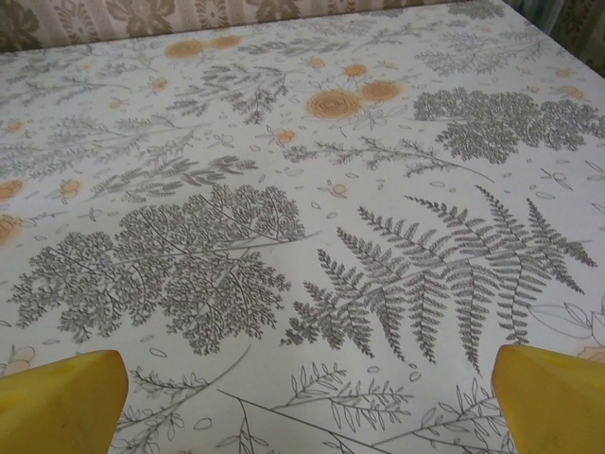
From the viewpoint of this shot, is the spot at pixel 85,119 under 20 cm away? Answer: No.
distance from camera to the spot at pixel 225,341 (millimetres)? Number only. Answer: 166
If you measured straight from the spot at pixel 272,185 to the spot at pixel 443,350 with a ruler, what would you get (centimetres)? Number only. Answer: 13.3
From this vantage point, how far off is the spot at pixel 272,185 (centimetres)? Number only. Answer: 23.0
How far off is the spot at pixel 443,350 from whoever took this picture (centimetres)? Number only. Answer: 15.8
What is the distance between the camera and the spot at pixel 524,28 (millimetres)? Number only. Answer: 351
